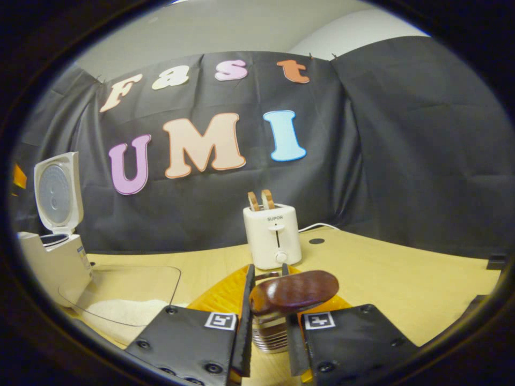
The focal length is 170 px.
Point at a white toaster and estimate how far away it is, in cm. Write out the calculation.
Pixel: (273, 236)
Edges: (247, 239), (297, 233)
Size in the image = √((297 − 247)² + (239 − 233)²) = 50 px
Physical size ≈ 12.0 cm
Distance = focal length × physical size / size in the image = 170 × 12.0 / 50 = 40.8 cm
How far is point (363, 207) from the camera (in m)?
0.828
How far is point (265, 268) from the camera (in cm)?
38.4
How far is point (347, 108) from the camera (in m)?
0.843
